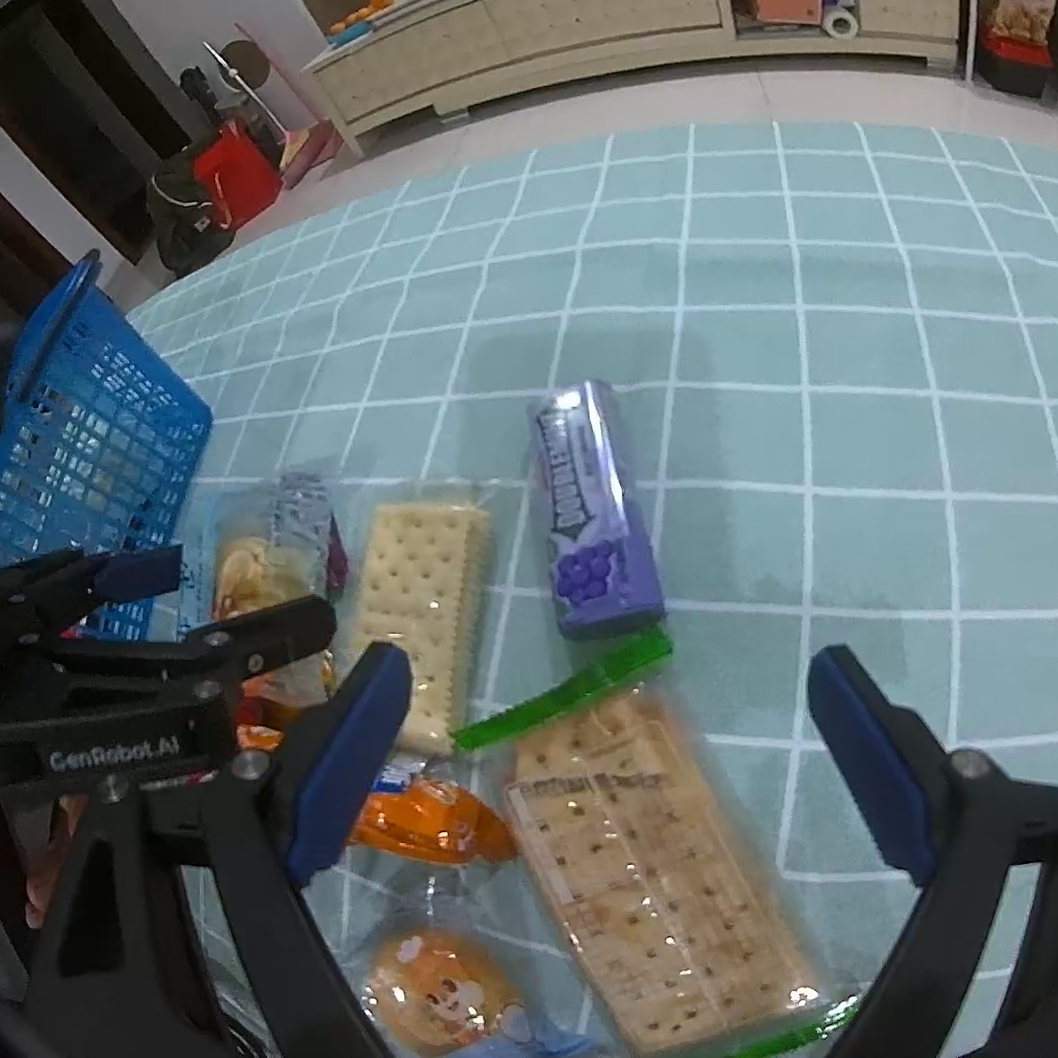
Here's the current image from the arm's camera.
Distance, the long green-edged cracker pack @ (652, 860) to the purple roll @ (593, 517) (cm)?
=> 9.5 centimetres
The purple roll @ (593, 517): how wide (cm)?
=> 2.5 centimetres
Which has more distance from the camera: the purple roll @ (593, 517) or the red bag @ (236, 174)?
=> the red bag
